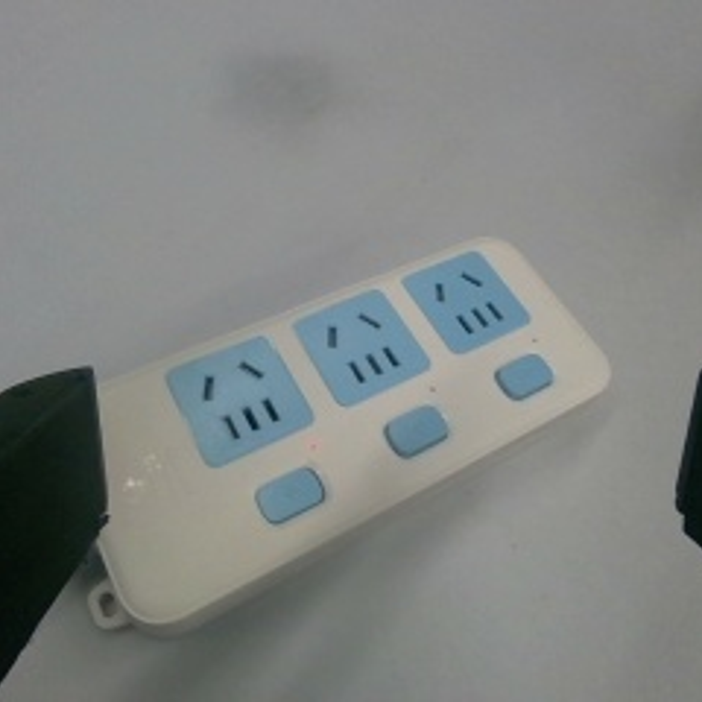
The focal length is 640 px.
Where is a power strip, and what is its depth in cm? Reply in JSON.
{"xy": [279, 431], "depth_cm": 18.4}
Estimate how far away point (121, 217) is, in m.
0.25
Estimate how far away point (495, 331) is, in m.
0.21
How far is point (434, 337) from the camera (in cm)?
20.7
